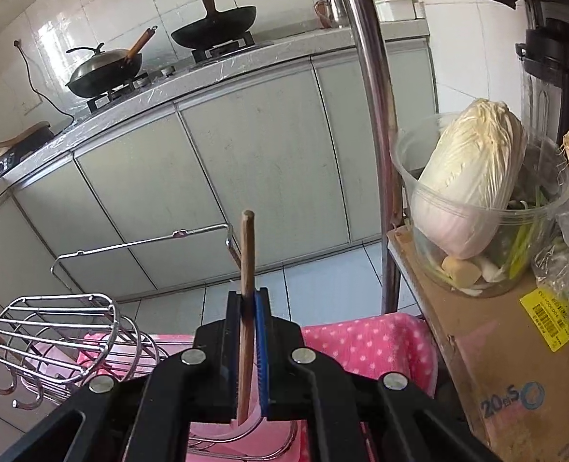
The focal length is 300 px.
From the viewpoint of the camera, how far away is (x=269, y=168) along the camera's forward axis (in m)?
0.885

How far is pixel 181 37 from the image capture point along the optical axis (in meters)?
0.811

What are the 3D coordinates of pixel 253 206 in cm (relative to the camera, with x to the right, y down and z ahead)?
(-10.0, -8.0, 95.8)

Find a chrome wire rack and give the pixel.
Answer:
[71,338]

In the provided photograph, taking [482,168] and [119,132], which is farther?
[119,132]

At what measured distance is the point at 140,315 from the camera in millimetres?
1122

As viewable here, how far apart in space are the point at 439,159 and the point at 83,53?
1.507 meters

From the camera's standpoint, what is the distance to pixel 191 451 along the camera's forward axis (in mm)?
235

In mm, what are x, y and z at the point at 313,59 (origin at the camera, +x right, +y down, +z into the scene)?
(91, -457, 703)

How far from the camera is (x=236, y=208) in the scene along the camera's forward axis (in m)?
0.956

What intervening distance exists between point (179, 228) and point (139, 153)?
0.972 ft

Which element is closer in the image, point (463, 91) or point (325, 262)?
point (463, 91)

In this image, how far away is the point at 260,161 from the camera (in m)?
0.869

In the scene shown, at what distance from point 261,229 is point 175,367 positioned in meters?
0.950

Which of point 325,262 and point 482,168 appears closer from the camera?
point 482,168

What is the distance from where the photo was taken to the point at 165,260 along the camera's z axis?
3.459 feet

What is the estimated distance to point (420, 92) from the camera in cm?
77.8

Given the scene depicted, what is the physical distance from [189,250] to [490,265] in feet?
3.134
